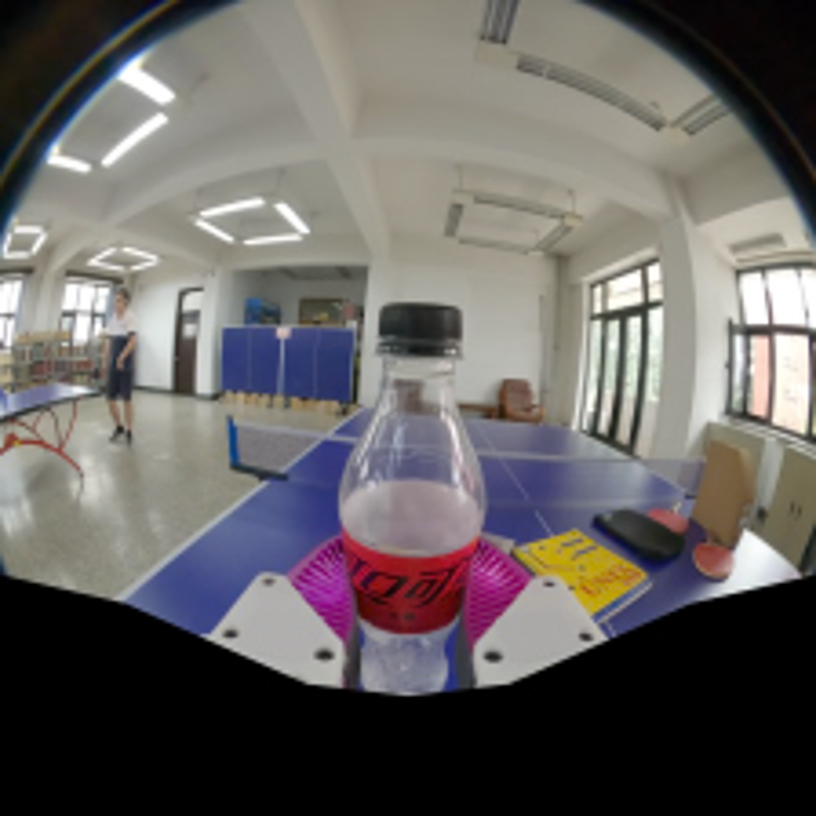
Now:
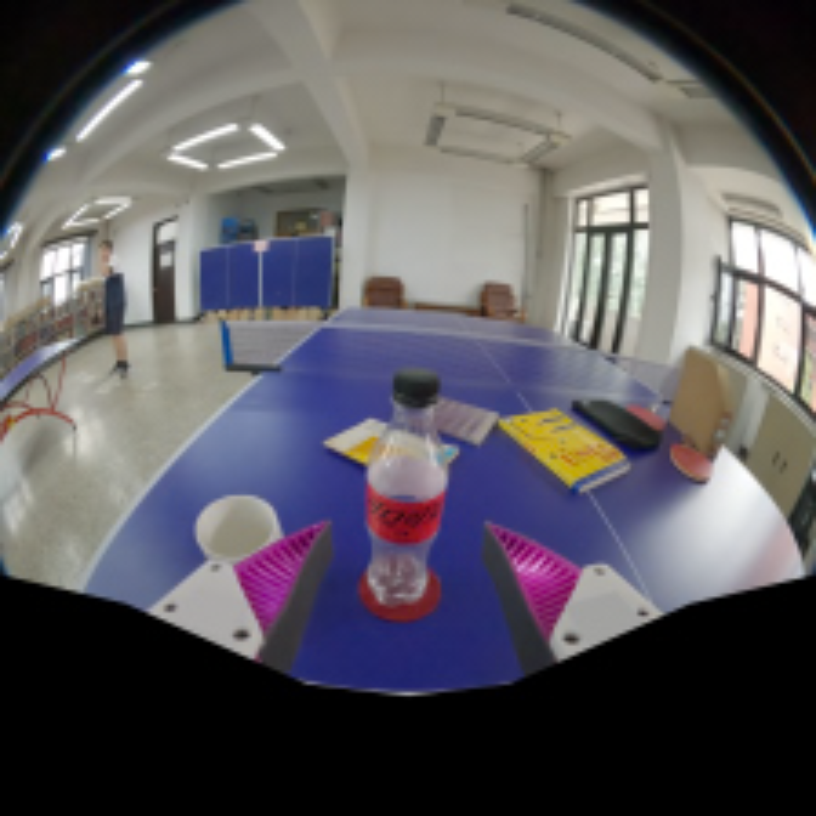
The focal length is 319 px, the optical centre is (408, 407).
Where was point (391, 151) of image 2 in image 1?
[412, 241]
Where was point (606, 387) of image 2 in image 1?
[627, 493]
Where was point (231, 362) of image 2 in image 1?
[237, 462]
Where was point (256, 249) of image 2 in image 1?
[278, 335]
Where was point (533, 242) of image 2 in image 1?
[550, 334]
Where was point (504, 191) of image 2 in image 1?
[521, 282]
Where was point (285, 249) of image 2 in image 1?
[307, 337]
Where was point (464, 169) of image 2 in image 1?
[482, 261]
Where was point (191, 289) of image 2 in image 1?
[212, 365]
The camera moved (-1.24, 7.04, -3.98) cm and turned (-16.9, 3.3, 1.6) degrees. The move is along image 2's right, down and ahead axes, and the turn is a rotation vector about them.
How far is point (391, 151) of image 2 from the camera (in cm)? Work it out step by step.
Same point in image 1: (412, 241)
Lens distortion: too large to triangulate
Estimated depth ≈ 455.0 cm
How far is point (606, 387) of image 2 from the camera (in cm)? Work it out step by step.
Same point in image 1: (627, 493)
Lens distortion: too large to triangulate
Estimated depth ≈ 92.1 cm
